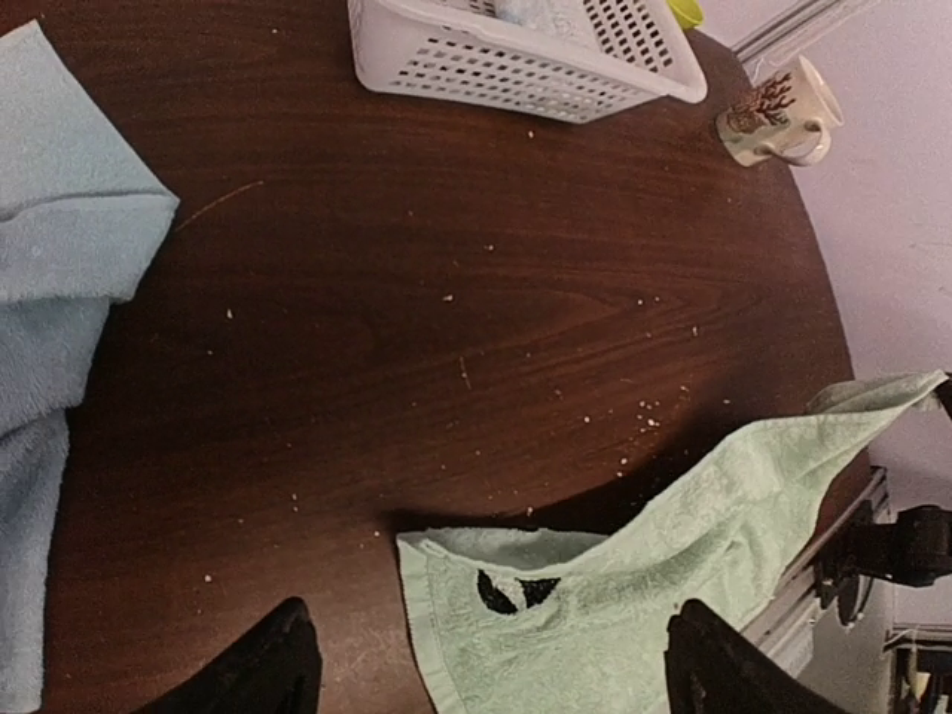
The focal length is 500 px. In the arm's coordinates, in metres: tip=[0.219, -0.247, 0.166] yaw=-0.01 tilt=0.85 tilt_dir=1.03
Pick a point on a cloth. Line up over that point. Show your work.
Cloth: pixel (543, 621)
Where the gripper would land: (331, 557)
Gap right in the picture ≈ 0.121 m
Gap up in the picture ≈ -0.040 m
Picture right, in the arm's axes = (cos(yaw), sin(yaw)) = (cos(-0.01), sin(-0.01)) = (1.000, -0.010)
Picture up, in the arm's axes = (-sin(yaw), cos(yaw)) = (0.010, 1.000)
Move = gap right × picture right + gap up × picture up = 0.121 × (1.000, -0.010) + (-0.040) × (0.010, 1.000) = (0.121, -0.041) m
Target = tip + move = (0.219, -0.247) + (0.121, -0.041) = (0.340, -0.288) m
Distance to move = √(0.121² + (-0.041)²) = 0.128 m
Lined up already (within 0.02 m)? 0.128 ≥ 0.02, so no
